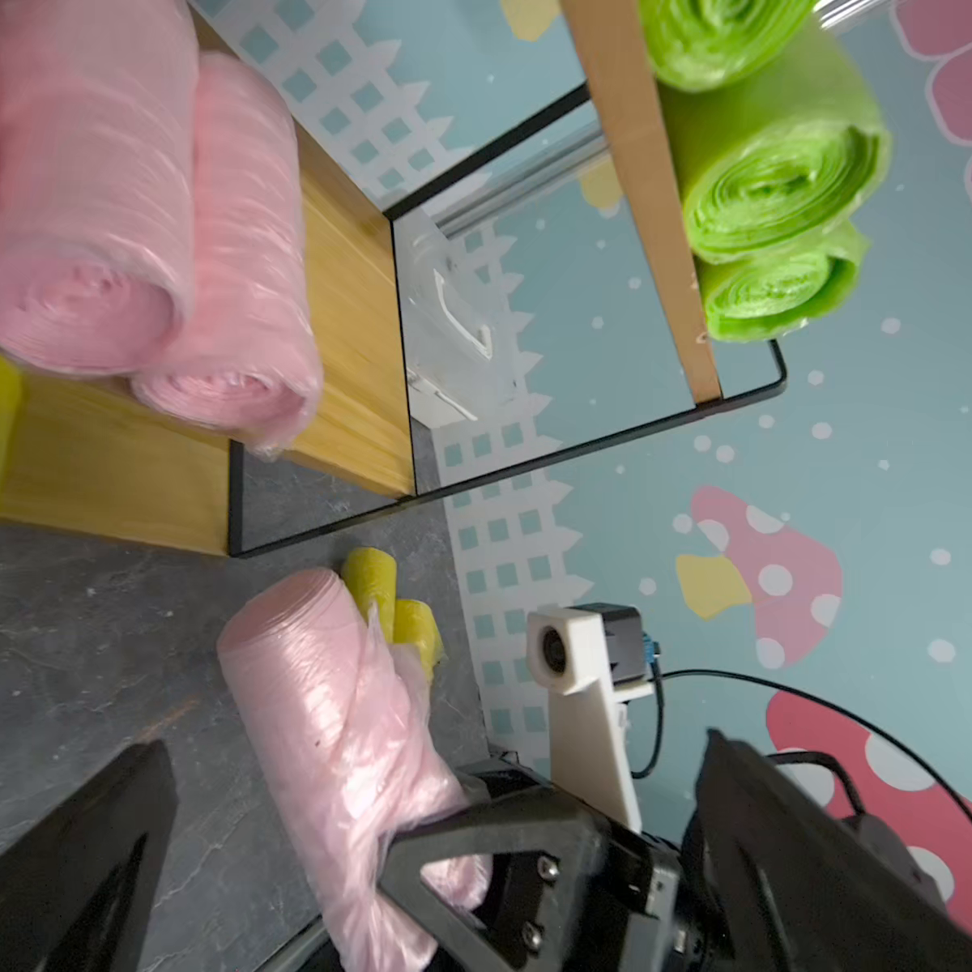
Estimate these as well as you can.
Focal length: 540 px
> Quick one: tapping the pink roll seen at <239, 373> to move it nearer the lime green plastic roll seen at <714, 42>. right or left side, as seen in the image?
left
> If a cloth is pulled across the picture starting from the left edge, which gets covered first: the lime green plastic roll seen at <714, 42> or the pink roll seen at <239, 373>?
the pink roll
